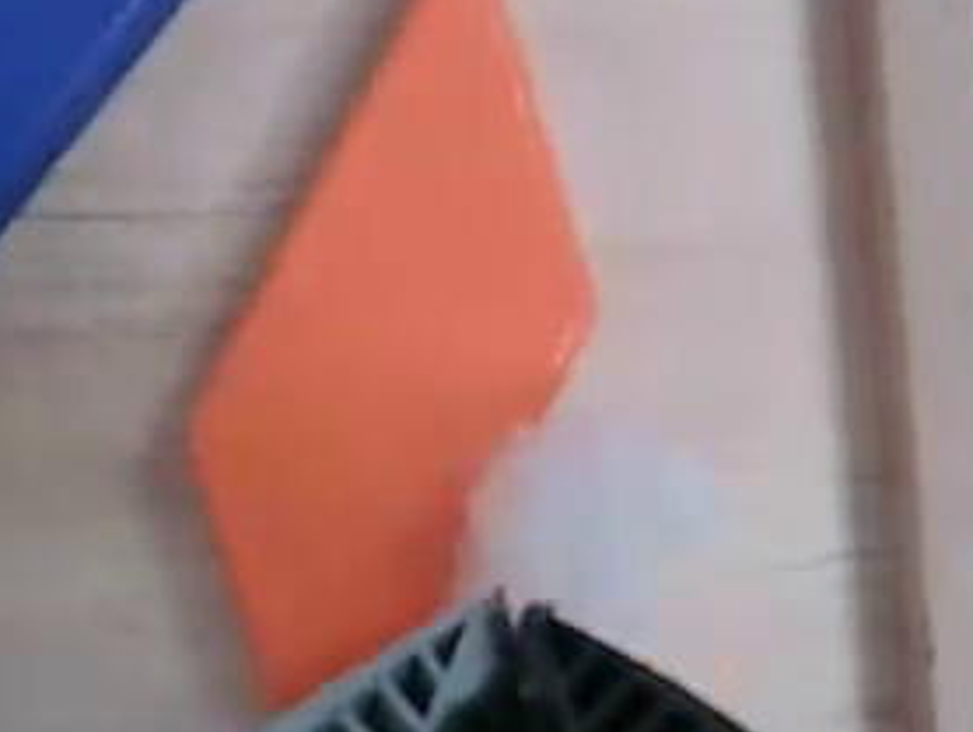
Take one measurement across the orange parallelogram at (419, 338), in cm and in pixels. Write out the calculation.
Physical size ≈ 2.7 cm
Endpoints: (268, 257), (549, 408)
Size in the image = √((549 − 268)² + (408 − 257)²) = 319 px
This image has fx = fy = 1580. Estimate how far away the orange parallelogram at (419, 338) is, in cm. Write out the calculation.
Depth = focal length × physical size ÷ size in the image = 1580 × 2.7 ÷ 319 = 13.4 cm
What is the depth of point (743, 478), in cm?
14.0
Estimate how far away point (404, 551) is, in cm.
13.5
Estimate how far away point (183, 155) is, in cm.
13.3
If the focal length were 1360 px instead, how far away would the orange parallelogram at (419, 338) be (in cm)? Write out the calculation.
Depth = focal length × physical size ÷ size in the image = 1360 × 2.7 ÷ 319 = 11.5 cm
